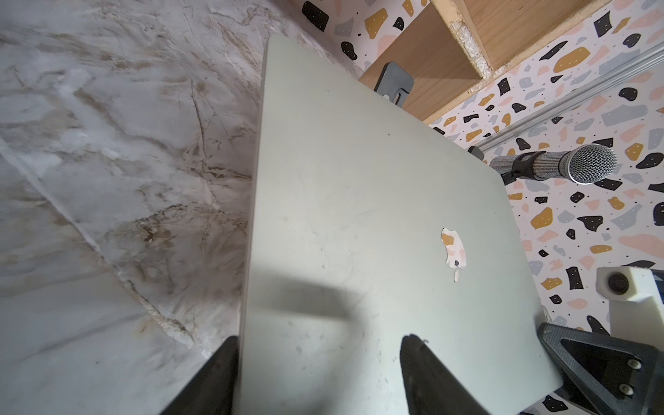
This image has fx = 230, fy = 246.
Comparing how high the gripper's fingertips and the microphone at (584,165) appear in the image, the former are lower.
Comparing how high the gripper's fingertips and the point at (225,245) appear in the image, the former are lower.
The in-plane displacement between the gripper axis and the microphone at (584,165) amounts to 34.6 cm right and 0.4 cm up.
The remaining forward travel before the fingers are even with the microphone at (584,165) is 24.7 cm.
